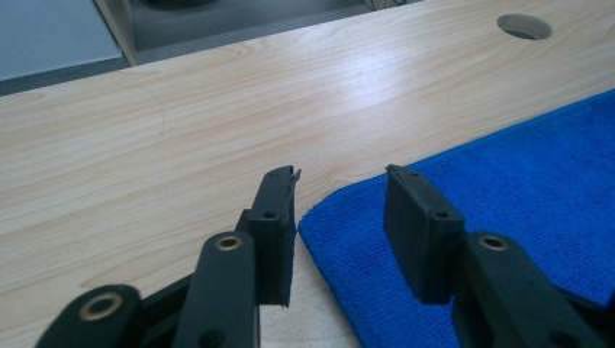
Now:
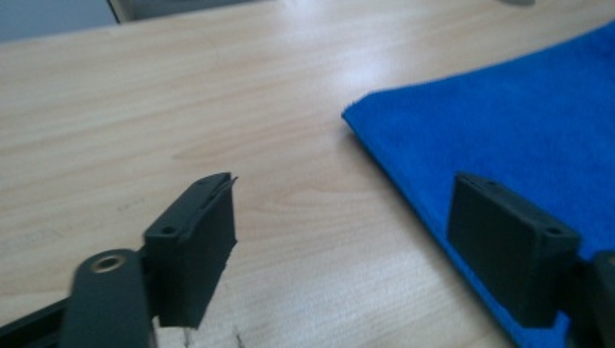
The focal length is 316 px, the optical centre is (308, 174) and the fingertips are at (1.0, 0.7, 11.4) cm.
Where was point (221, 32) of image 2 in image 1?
[174, 91]
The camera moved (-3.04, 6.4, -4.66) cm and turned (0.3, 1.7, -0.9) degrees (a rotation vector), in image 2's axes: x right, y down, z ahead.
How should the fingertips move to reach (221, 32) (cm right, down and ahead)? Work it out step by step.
In image 1: (174, 91)
Lens distortion: small
Corrected for the turn = (174, 91) rotated by (-0.3, -1.7, 0.9) degrees = (164, 89)
Parallax in x = 164 − 221 = -57 px
Pixels from centre = 164 − 308 = -144 px
Depth = (focal length × move right − pixels from centre × move ahead) / parallax = (316 × (-3.04) − (-144) × (-4.66)) / (-57) = (-960.64 − 671.04) / (-57) = -1631.68 / (-57) = 28.6 cm
Right of the camera = (x − centre x) × depth / focal length = (221 − 308) × 28.6 / 316 = -7.9 cm
Down from the camera = (y − centre y) × depth / focal length = (32 − 174) × 28.6 / 316 = -12.9 cm
From the fingertips = (right, down, depth) − fingertips = (-7.9, -12.9, 28.6) − (1.0, 0.7, 11.4) = (-8.9, -13.6, 17.2) cm
Between the fingers? no
